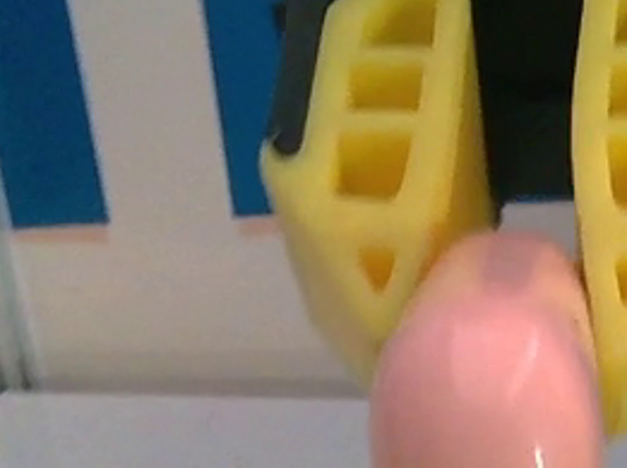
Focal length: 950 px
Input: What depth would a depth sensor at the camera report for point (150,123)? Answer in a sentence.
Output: It's 75.2 cm away.
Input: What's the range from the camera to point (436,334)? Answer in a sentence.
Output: Its depth is about 8.7 cm.
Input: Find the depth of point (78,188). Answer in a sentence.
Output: It's 78.6 cm away.
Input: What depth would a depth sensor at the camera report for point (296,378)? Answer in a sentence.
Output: Its depth is about 76.0 cm.
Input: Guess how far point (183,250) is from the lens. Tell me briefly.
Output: Somewhere near 76.7 cm.
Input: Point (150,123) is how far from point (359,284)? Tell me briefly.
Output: roughly 65.1 cm
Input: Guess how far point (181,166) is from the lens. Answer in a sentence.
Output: Point (181,166) sits about 75.2 cm away.
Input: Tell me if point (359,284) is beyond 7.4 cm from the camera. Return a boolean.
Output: true
